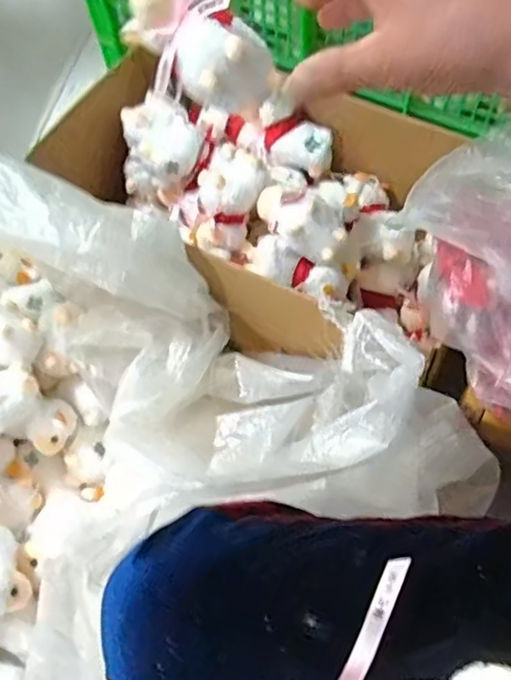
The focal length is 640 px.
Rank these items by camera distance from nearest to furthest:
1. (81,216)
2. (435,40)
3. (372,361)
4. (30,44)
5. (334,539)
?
(435,40)
(334,539)
(372,361)
(81,216)
(30,44)

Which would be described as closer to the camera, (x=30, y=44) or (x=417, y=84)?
(x=417, y=84)

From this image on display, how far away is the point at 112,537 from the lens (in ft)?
1.560

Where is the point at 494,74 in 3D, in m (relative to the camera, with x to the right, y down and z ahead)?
(0.122, -0.134, 0.326)

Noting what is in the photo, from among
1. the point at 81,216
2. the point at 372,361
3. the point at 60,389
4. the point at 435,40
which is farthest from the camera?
the point at 60,389

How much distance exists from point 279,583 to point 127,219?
0.424 metres

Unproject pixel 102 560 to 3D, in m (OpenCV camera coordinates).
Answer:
(-0.115, 0.166, 0.473)

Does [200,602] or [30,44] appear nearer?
[200,602]

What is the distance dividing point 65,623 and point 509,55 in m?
0.455

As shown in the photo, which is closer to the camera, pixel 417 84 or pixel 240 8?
pixel 417 84

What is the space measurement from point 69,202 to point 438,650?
1.676ft

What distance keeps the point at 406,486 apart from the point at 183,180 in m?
0.489

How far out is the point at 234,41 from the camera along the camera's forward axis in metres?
0.518

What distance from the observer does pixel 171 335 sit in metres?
0.701

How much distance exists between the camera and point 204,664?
1.070ft

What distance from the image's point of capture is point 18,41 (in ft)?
4.266

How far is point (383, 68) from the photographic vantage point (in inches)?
13.33

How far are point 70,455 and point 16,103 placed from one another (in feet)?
2.897

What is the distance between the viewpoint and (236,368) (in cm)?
69.5

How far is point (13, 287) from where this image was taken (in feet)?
2.699

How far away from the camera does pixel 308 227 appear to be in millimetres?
739

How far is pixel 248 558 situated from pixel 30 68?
124.1 cm

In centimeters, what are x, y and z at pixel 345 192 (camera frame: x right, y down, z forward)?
(10.9, -17.7, 77.8)
